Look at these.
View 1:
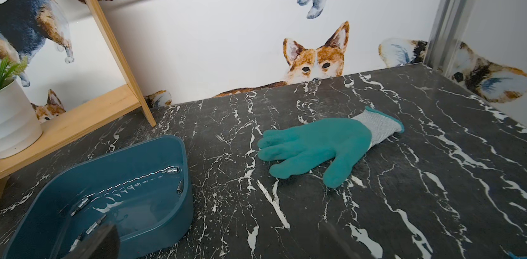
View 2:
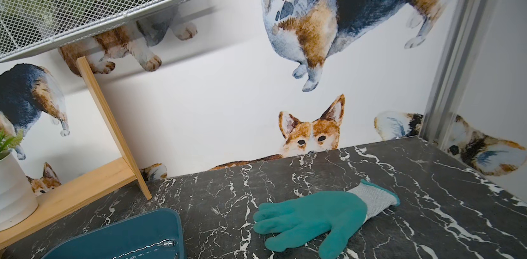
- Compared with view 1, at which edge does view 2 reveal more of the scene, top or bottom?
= top
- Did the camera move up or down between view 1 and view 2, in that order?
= up
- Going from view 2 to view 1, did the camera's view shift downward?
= yes
